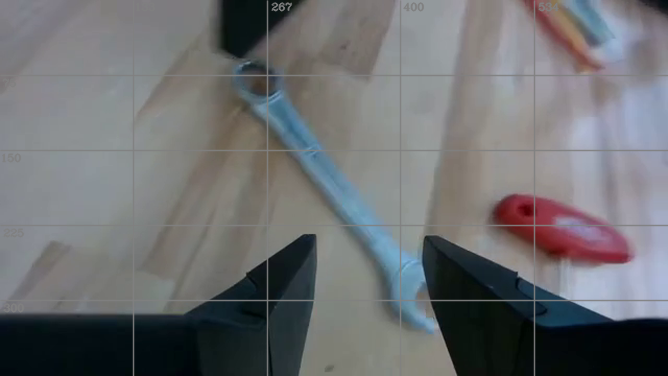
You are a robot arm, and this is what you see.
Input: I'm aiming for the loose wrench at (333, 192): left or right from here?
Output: Left.
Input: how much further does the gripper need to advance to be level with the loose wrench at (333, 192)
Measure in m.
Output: About 0.048 metres.
